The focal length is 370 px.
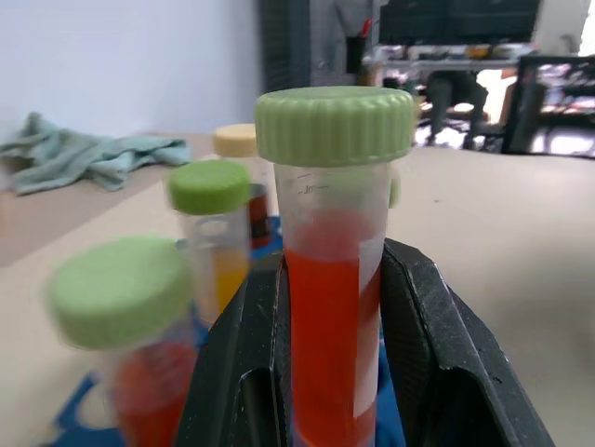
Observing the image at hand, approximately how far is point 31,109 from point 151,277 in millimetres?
550

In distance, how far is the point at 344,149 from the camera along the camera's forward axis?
68 mm

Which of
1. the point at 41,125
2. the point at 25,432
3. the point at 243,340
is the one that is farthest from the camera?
the point at 41,125

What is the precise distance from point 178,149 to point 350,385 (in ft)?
1.76

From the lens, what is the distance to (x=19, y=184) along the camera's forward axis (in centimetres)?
46.5

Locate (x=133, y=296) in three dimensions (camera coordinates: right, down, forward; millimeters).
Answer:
(-39, 17, 89)

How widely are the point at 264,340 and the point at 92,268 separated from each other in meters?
0.06

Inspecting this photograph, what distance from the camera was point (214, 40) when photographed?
86.8cm

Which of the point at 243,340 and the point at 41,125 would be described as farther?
the point at 41,125

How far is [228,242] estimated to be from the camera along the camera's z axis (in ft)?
0.53

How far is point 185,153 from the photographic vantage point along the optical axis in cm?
56.2

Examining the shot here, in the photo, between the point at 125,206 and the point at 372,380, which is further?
the point at 125,206

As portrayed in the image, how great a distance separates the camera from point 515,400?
0.06 m

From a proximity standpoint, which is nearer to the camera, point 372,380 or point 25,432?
point 372,380

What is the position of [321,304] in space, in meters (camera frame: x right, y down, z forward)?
(0.006, 0.018, 0.085)

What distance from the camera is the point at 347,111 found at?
65 millimetres

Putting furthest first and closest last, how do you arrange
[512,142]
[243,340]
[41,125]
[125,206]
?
1. [512,142]
2. [41,125]
3. [125,206]
4. [243,340]

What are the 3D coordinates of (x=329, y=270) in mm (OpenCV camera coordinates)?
(7, 9, 81)

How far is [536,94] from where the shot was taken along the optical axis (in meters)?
1.13

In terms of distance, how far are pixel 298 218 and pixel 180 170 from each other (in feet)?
0.30

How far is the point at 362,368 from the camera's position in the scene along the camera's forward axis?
9.3 centimetres

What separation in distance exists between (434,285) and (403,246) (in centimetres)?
1.8

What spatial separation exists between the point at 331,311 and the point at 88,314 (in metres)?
0.06
